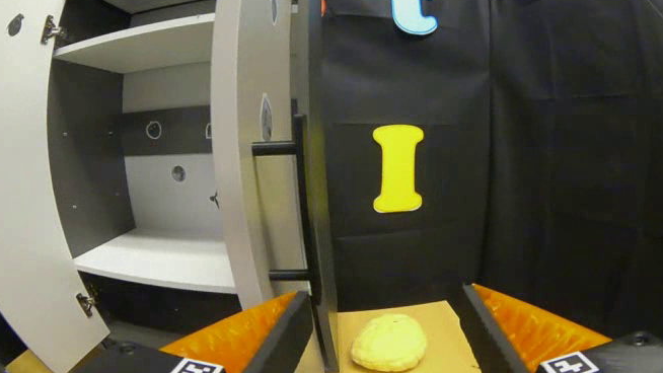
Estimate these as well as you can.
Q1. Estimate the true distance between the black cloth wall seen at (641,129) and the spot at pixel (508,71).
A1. 530 millimeters

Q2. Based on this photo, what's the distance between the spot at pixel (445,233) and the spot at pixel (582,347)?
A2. 1064 millimeters

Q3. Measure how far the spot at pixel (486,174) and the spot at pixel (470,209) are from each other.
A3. 149 millimeters

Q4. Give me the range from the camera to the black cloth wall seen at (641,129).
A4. 471 millimeters

